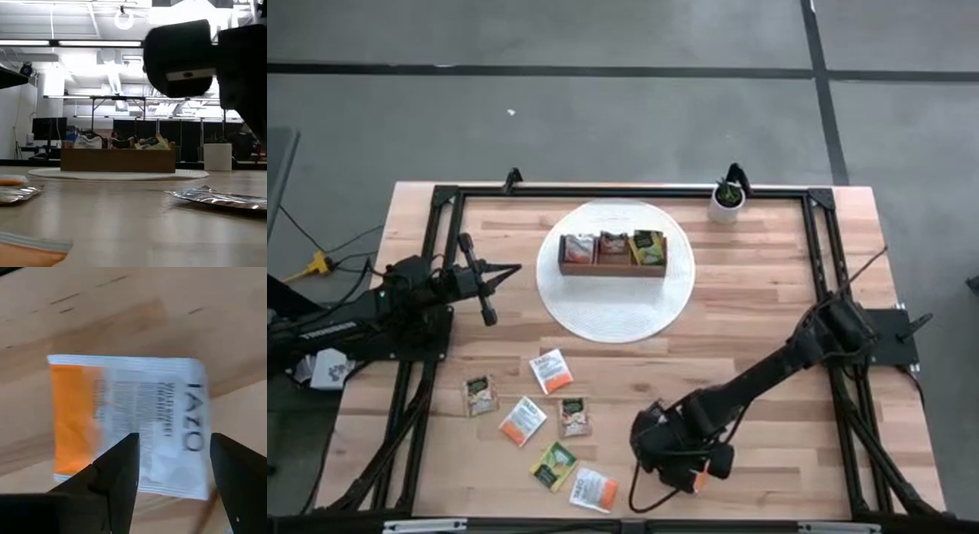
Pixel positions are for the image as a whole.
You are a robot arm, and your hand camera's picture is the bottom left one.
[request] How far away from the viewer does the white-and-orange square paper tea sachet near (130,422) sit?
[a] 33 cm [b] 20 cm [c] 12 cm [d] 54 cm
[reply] c
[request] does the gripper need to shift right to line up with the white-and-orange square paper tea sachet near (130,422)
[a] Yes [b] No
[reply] b
